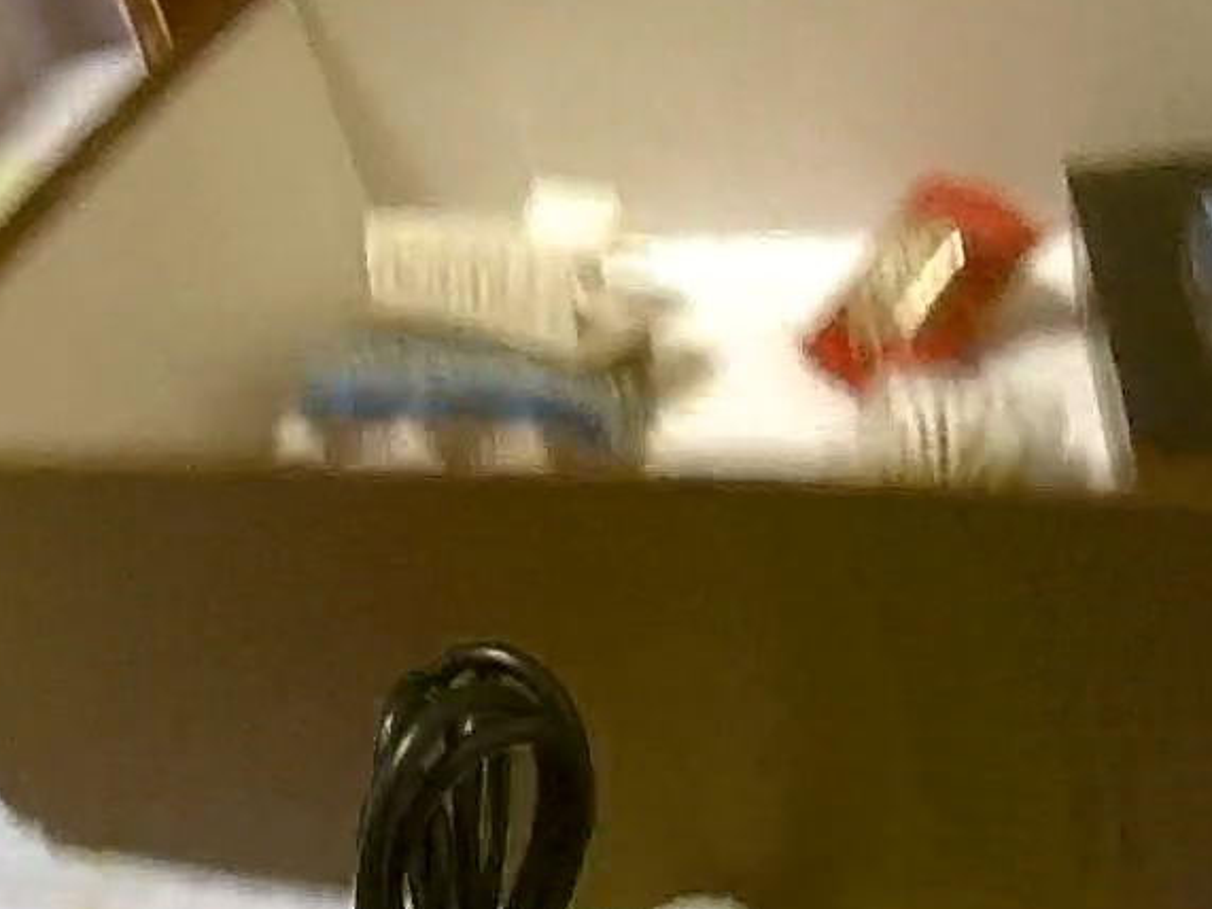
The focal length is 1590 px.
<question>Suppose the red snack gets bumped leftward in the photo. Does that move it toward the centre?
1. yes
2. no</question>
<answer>1</answer>
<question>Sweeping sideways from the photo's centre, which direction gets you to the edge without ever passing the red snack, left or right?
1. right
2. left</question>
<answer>2</answer>
